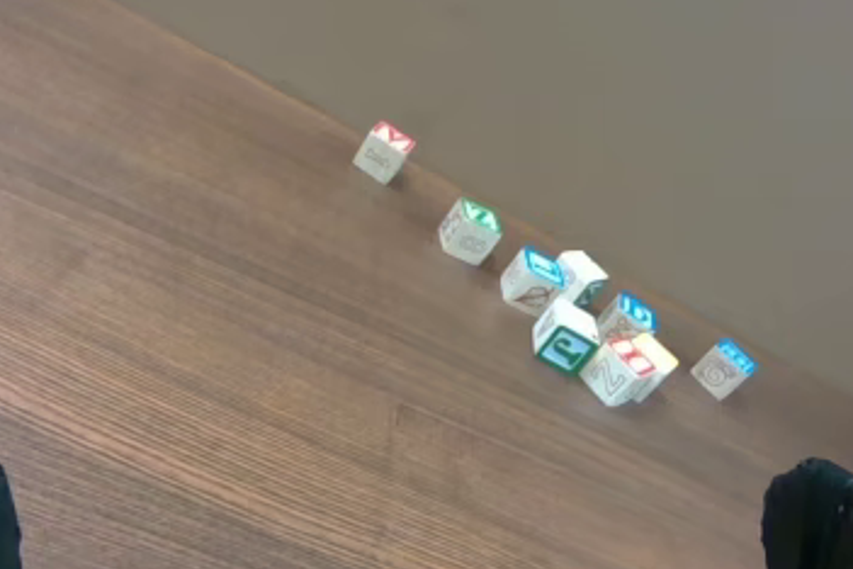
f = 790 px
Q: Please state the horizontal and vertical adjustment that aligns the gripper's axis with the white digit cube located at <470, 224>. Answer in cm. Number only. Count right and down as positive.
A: [4.2, 16.5]
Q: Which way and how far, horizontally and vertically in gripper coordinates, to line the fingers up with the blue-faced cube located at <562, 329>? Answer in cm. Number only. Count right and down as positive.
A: [9.5, 20.1]
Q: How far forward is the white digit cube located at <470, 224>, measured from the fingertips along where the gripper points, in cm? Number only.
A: 41.1
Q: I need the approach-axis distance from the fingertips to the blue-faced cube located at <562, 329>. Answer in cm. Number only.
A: 33.8
